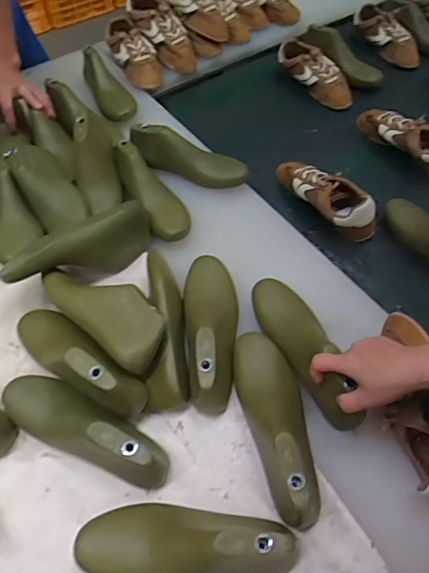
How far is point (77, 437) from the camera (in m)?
0.513
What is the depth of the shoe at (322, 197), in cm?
84.3
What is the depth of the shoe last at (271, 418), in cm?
54.6
